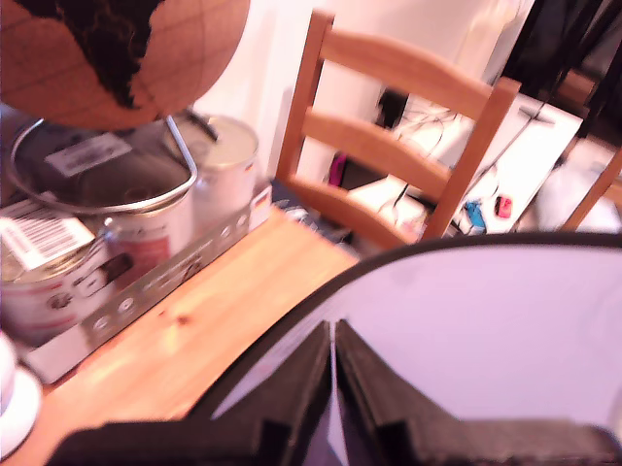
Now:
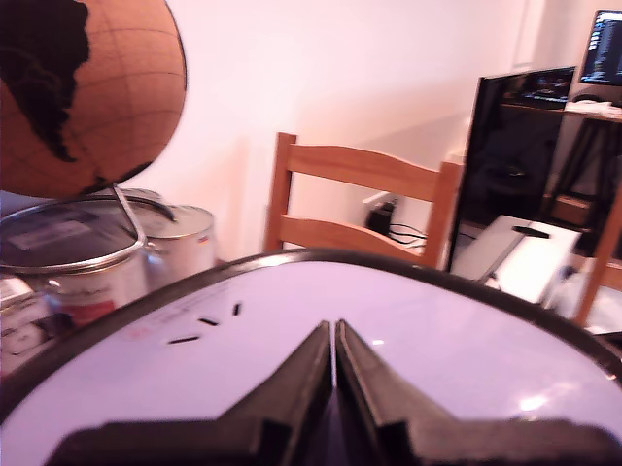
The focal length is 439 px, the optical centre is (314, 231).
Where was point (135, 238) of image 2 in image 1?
[185, 169]
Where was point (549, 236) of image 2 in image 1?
[555, 123]
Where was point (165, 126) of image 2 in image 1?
[231, 58]
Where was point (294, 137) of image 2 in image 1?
[332, 21]
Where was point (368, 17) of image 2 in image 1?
out of view
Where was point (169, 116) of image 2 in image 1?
[235, 44]
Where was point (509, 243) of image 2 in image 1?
[513, 127]
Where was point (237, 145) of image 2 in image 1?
[263, 19]
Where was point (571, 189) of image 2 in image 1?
[583, 63]
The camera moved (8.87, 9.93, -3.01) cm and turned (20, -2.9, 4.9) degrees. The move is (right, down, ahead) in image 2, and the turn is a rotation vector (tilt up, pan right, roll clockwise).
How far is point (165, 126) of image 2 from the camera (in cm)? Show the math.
Match in image 1: (231, 58)
Lens distortion: small
With the camera's turn undone = (231, 58) rotated by (-20, 2.9, -4.9) degrees = (252, 226)
Shift in y = 226 - 126 = 100 px
Pixels from centre = 226 - 231 = -5 px
Depth = (focal length × move down - pixels from centre × move ahead) / shift = (439 × 9.93 - (-5) × (-3.01)) / 100 = (4359.27 - 15.05) / 100 = 4344.22 / 100 = 43.4 cm
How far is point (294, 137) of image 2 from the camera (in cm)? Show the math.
Match in image 1: (332, 21)
Lens distortion: small
With the camera's turn undone = (332, 21) rotated by (-20, 2.9, -4.9) degrees = (342, 186)
Shift in y = 186 - 137 = 49 px
Pixels from centre = 186 - 231 = -45 px
Depth = (focal length × move down - pixels from centre × move ahead) / shift = (439 × 9.93 - (-45) × (-3.01)) / 49 = (4359.27 - 135.45) / 49 = 4223.82 / 49 = 86.2 cm
